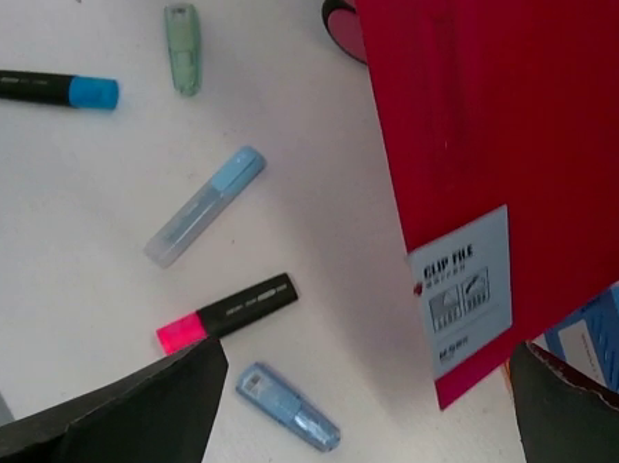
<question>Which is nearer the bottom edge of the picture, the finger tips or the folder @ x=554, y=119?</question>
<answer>The finger tips are nearer the bottom of the picture than the folder @ x=554, y=119.</answer>
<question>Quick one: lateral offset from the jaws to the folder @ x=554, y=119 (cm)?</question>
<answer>Close to 7.9 centimeters right.</answer>
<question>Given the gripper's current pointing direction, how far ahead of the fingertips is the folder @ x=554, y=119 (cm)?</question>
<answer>12.9 centimeters ahead.</answer>
